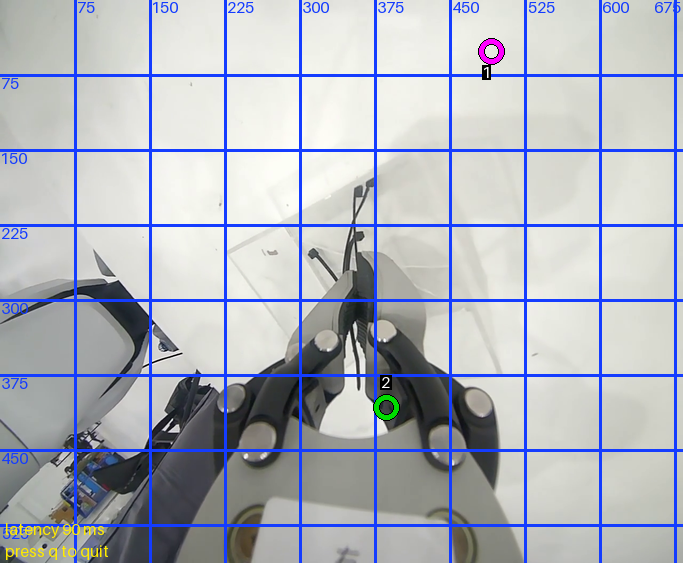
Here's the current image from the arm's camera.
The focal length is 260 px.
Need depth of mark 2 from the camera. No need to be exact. 0.09 m.
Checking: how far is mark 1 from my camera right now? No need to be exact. 0.08 m.
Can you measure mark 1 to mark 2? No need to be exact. 0.13 m.
